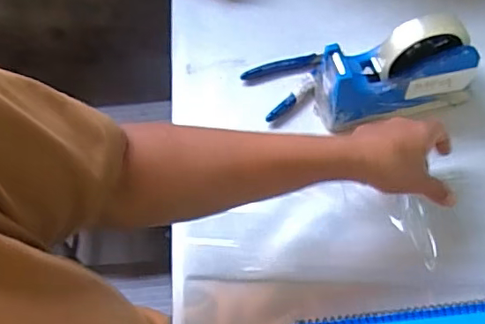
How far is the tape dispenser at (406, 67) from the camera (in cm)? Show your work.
Opposite edges: (314, 95), (479, 54)
Actual size ≈ 17.3 cm
Size in the image = √((479 − 314)² + (95 − 54)²) = 170 px
Focal length ≈ 530 px
Depth = focal length × actual size / size in the image = 530 × 17.3 / 170 = 53.9 cm
